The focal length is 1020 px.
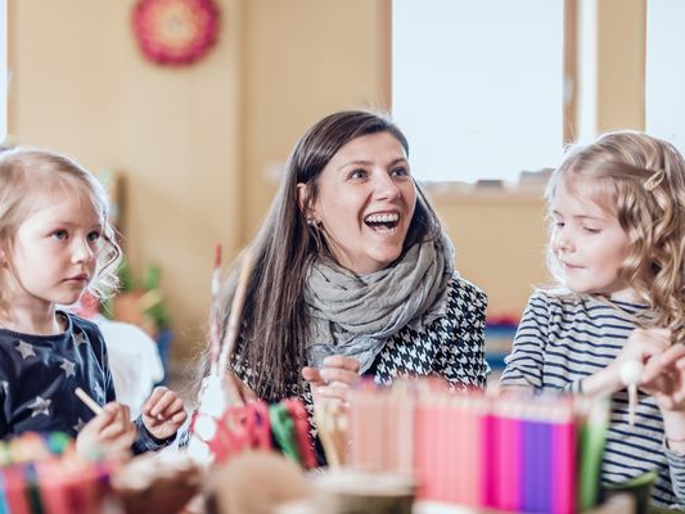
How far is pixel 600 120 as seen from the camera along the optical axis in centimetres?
594

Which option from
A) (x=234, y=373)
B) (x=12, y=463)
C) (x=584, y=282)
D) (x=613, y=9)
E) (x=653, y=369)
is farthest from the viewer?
(x=613, y=9)

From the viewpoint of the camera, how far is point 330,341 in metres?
1.86

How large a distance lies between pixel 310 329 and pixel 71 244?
0.51 metres

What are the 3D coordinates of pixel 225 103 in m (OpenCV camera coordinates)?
(-0.68, -0.90, 5.97)

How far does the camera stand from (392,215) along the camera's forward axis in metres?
1.83

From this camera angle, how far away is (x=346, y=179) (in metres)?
1.83

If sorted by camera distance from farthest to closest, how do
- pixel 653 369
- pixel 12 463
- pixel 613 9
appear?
pixel 613 9 → pixel 653 369 → pixel 12 463

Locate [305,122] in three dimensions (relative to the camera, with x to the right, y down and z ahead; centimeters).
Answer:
(-22, -81, 614)

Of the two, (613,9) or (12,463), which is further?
(613,9)

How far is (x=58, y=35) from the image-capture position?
606 centimetres

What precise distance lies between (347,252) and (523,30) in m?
4.51

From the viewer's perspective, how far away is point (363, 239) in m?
1.84

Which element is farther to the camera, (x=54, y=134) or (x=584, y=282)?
(x=54, y=134)

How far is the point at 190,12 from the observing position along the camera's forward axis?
19.5ft

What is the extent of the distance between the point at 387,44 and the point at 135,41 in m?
1.49

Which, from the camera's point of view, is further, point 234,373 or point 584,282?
point 234,373

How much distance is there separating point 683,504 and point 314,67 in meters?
5.03

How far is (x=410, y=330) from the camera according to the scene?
1.89 meters

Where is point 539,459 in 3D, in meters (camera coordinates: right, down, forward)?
(0.15, 0.15, 0.77)

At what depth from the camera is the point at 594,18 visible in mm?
5902

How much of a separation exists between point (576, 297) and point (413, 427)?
85 cm

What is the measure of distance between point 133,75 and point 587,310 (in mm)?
4887
